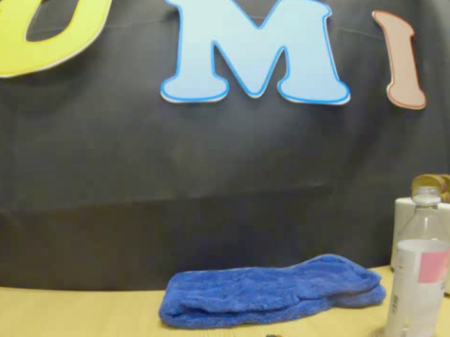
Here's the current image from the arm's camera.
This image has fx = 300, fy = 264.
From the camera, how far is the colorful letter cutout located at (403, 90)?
60.3cm
